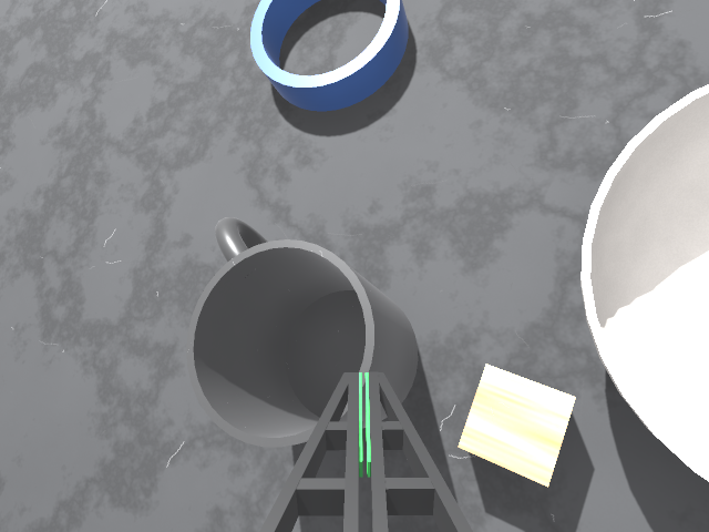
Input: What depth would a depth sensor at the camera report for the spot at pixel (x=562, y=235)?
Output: 9.0 inches
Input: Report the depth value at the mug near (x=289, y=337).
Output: 9.9 inches
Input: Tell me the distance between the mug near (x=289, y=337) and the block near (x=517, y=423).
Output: 4.8 inches
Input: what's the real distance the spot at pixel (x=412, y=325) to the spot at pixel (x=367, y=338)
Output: 3.3 inches
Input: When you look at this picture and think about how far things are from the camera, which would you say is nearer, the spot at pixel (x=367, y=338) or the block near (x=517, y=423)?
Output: the spot at pixel (x=367, y=338)
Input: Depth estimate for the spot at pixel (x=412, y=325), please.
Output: 9.4 inches
